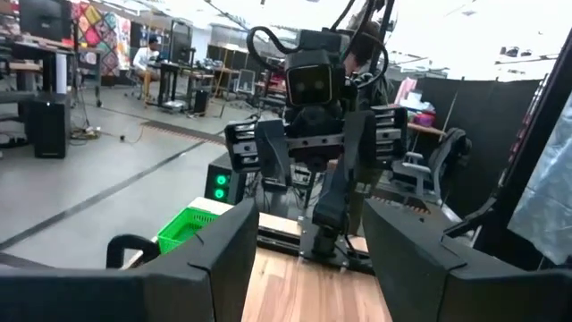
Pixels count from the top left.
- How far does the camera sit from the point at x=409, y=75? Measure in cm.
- 501.6 centimetres
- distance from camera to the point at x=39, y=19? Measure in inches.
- 138.1 inches
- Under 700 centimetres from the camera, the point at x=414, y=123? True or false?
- true
